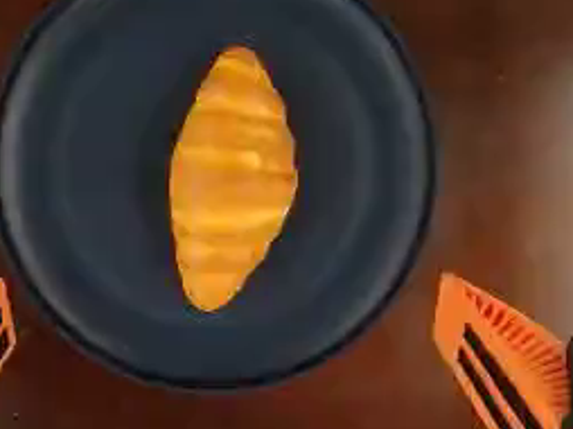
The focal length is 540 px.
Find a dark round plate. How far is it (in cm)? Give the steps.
Position in the image: (98, 91)
Edges: (15, 263), (408, 66)
Apparent size = √((408 − 15)² + (263 − 66)²) = 440 px
True size ≈ 25.2 cm
Depth = focal length × true size / apparent size = 540 × 25.2 / 440 = 30.9 cm
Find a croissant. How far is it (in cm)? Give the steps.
Position in the image: (233, 161)
Edges: (233, 48), (233, 296)
Apparent size = 296 − 48 = 248 px
True size ≈ 13.5 cm
Depth = focal length × true size / apparent size = 540 × 13.5 / 248 = 29.4 cm
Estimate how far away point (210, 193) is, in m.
0.273
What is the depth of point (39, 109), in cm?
31.4
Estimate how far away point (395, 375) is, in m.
0.323
